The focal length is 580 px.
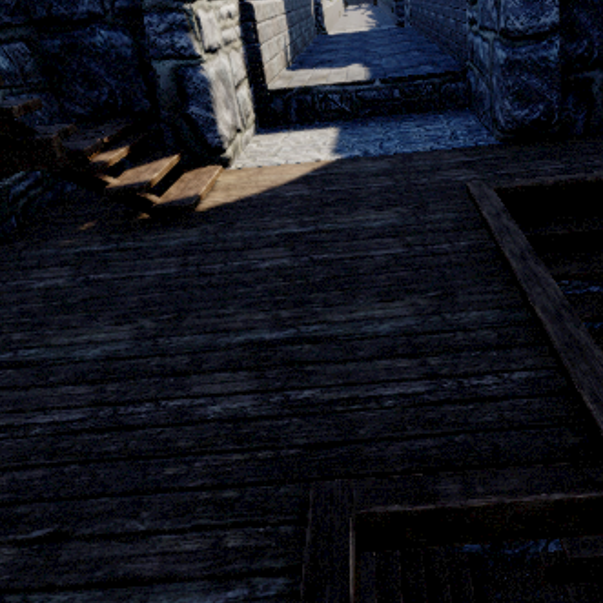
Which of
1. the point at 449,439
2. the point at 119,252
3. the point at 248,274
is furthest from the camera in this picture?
the point at 119,252

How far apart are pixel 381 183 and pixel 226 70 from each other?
2.46m

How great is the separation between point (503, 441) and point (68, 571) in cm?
152

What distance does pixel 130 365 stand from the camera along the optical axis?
2983mm

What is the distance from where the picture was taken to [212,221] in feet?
15.7

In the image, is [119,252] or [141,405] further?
[119,252]

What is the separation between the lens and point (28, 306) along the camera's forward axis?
3.79m

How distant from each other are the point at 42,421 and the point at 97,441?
1.14 feet

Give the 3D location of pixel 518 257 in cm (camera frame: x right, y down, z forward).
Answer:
(127, -25, 327)

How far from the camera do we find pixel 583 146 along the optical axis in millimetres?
5260

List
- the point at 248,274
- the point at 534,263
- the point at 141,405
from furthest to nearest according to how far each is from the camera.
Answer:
1. the point at 248,274
2. the point at 534,263
3. the point at 141,405

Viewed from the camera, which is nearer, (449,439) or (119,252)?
(449,439)

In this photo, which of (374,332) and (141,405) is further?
(374,332)

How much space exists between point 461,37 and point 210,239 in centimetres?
546

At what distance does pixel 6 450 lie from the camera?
252 cm

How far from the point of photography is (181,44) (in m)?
5.55

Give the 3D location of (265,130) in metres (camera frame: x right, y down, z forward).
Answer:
(-0.43, -2.24, 7.85)

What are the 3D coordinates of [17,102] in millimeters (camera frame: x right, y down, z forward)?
(-1706, -1209, 3854)

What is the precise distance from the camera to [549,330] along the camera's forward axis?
8.37 ft

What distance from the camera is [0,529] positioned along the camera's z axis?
6.98ft

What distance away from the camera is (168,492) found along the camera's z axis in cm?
214

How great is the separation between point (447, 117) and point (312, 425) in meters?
5.94

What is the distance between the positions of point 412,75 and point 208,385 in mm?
6147
